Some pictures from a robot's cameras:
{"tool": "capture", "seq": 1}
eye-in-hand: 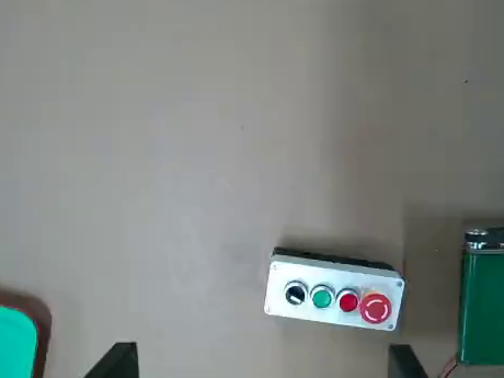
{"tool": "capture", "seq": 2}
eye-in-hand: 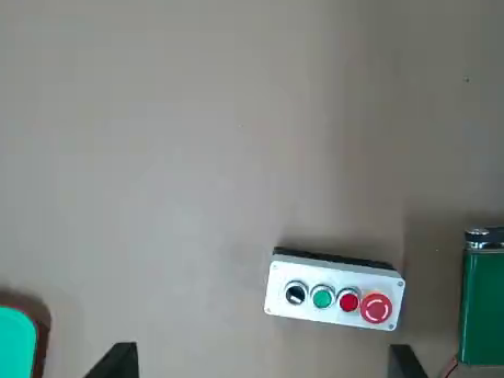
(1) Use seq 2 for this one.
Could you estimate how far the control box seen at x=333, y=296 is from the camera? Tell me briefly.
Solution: Maybe 51.1 cm.
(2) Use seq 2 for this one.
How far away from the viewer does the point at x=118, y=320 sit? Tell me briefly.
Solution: About 61.8 cm from the camera.
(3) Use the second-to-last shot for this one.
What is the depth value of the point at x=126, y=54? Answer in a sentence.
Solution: That's 57.3 cm.
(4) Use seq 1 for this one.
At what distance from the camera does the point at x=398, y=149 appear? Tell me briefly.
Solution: Looks like 55.9 cm.
